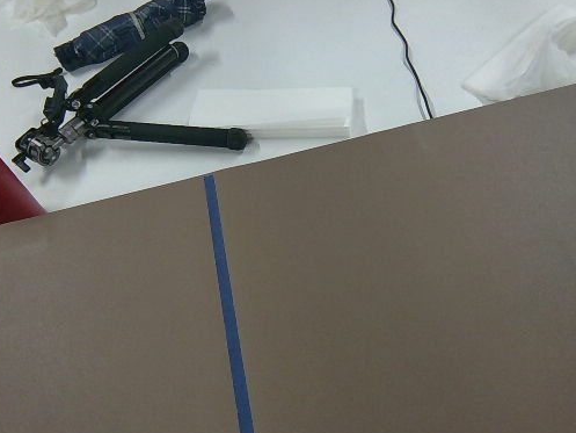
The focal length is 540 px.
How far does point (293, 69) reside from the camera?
0.78 m

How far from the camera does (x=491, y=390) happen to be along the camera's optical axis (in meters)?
0.38

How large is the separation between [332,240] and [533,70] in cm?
40.0

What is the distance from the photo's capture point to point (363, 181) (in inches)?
19.86

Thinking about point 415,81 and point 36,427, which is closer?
point 36,427

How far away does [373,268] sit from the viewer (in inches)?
17.70

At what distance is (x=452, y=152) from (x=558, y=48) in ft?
1.04

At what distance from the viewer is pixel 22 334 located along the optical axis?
1.517 ft

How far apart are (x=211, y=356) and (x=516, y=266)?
0.26 m

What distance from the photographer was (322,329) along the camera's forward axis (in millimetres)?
425

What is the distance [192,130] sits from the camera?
0.68 metres

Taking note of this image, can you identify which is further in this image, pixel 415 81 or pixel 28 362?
pixel 415 81

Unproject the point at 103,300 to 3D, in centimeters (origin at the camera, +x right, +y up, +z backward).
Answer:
(-15.8, -7.2, -47.0)

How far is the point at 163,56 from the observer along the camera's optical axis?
77.1 cm

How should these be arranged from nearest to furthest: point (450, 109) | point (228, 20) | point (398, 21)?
point (450, 109), point (398, 21), point (228, 20)

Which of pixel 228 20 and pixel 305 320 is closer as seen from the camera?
pixel 305 320

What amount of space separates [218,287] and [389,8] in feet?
1.87

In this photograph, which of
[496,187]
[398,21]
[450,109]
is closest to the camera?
[496,187]

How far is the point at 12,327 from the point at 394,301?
0.32 m

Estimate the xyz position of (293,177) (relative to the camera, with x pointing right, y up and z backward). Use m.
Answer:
(0.006, 0.038, -0.520)

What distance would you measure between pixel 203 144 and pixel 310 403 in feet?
1.28

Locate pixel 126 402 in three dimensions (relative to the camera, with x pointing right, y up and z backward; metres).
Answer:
(-0.123, -0.142, -0.414)

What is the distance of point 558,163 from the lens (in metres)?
0.48
